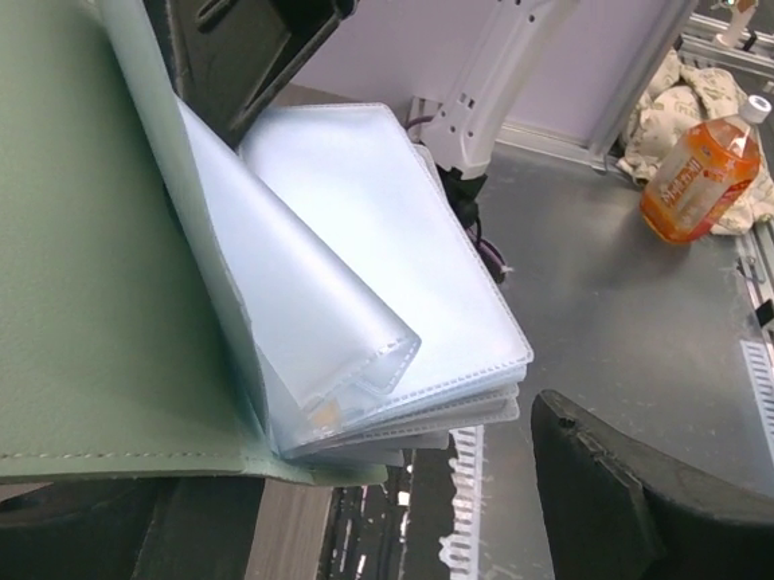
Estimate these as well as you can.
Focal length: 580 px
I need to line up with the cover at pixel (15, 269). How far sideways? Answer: left: 4.8 cm
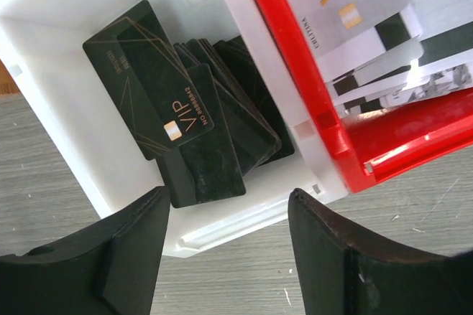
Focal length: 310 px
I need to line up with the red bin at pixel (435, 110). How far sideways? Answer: right: 11.3 cm
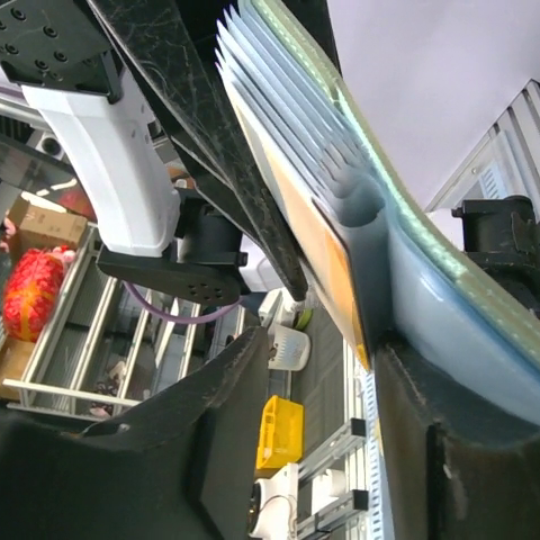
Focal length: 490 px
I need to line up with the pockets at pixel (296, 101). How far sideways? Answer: left: 0.4 cm
